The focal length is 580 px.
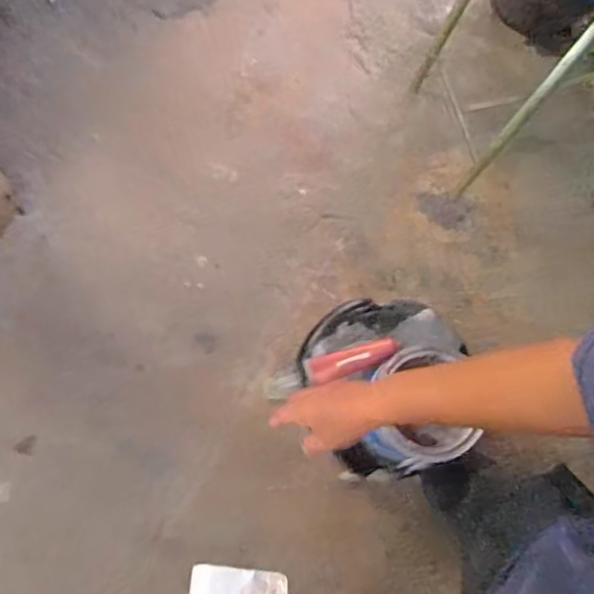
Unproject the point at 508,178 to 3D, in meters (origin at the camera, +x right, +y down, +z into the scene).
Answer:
(0.566, -0.319, 1.543)

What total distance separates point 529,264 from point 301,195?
65.2 centimetres

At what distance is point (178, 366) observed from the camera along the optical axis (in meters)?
1.498

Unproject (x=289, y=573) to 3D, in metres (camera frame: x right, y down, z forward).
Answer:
(-0.020, 0.701, 1.460)

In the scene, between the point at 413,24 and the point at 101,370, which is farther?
the point at 413,24

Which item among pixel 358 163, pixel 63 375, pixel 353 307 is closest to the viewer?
pixel 353 307

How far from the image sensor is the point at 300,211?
5.118 feet

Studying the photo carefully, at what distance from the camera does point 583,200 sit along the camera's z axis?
1.626 metres

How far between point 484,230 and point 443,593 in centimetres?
92.5

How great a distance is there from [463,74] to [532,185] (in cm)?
48.7

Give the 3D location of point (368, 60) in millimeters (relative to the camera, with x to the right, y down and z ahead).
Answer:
(212, -700, 1703)

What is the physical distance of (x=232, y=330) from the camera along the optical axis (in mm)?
1525

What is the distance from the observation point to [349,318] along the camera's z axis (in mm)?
1091

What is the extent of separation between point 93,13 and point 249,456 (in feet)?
4.526

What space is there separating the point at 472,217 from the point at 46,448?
4.214ft

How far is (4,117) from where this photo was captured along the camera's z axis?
5.385ft

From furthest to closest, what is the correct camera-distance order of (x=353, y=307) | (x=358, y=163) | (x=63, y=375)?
(x=358, y=163)
(x=63, y=375)
(x=353, y=307)

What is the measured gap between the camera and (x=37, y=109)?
5.478ft

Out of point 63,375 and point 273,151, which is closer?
point 63,375

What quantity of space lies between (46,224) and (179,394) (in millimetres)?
592

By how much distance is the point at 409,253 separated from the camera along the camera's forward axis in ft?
5.170

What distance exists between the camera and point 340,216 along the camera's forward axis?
5.145 ft

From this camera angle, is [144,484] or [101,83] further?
[101,83]
